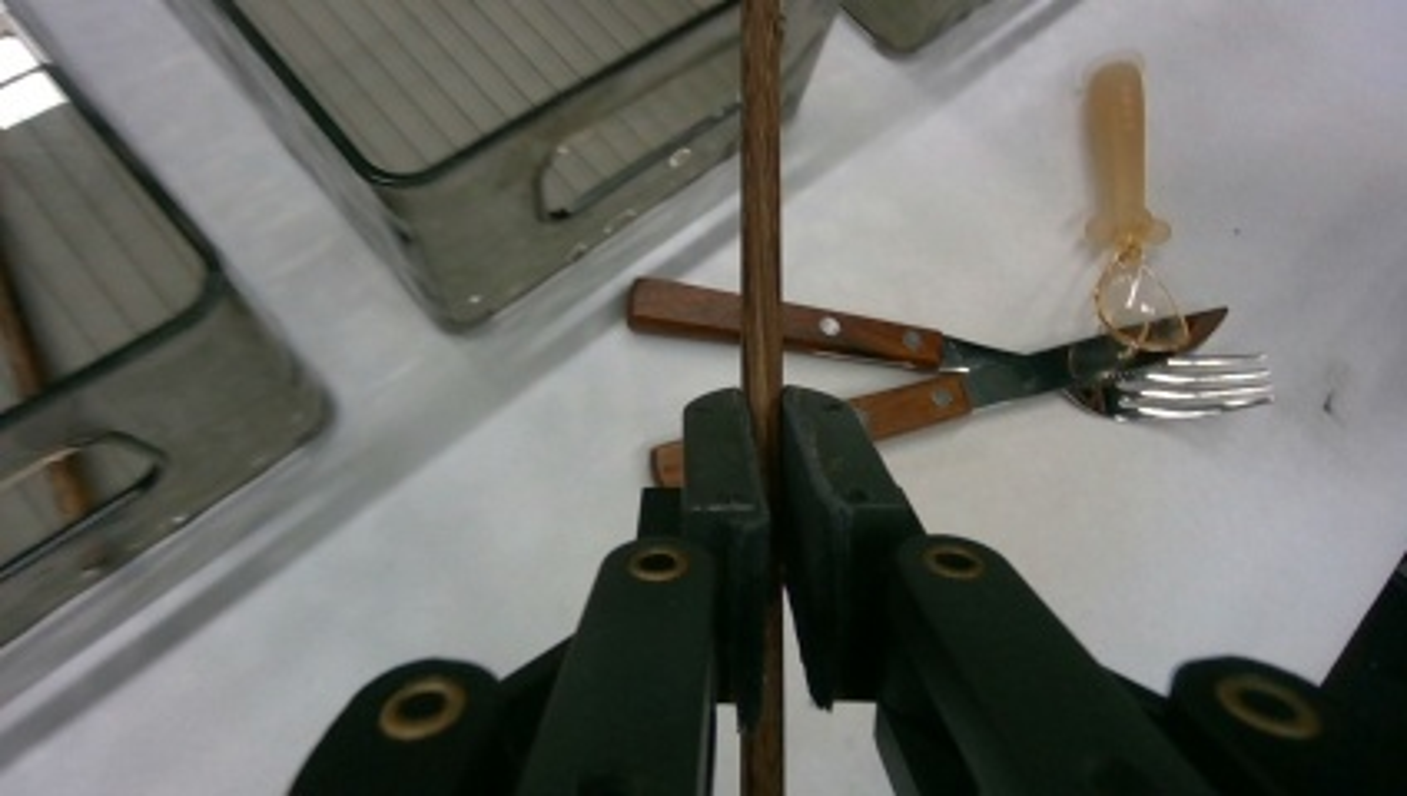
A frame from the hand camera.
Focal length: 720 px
If the fork @ (1199, 386) tows the knife @ (983, 376) behind it, which way is the pair heading in the image, right or left?
Right.

If the image were wrongly displayed as its mirror image, which way would one look from the knife @ (983, 376) to find the fork @ (1199, 386), left or right?
Left.

